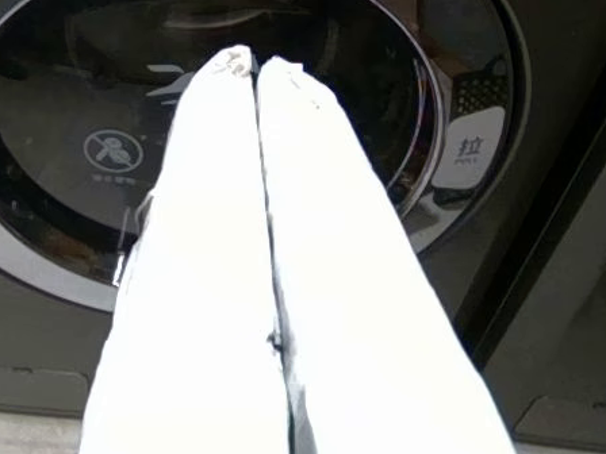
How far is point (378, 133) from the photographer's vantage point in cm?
78.2

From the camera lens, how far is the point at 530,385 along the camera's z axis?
1156 millimetres

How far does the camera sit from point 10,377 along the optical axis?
43.29 inches

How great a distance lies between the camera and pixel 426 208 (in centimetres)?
86.4

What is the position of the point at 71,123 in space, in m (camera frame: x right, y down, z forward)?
(-0.201, -0.090, 0.748)

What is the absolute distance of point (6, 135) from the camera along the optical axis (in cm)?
75.3

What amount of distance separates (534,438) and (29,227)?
75.7 cm

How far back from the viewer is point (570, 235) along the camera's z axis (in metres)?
0.944

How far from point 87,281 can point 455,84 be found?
414 millimetres

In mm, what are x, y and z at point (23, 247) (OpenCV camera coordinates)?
(-272, 20, 844)

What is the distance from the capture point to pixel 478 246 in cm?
94.2

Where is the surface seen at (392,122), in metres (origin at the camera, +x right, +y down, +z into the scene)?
(0.074, -0.091, 0.774)

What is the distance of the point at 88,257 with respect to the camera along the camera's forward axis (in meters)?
0.886

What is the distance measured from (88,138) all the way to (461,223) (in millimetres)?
373

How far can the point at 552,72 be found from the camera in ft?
2.436

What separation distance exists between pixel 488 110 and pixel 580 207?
198mm
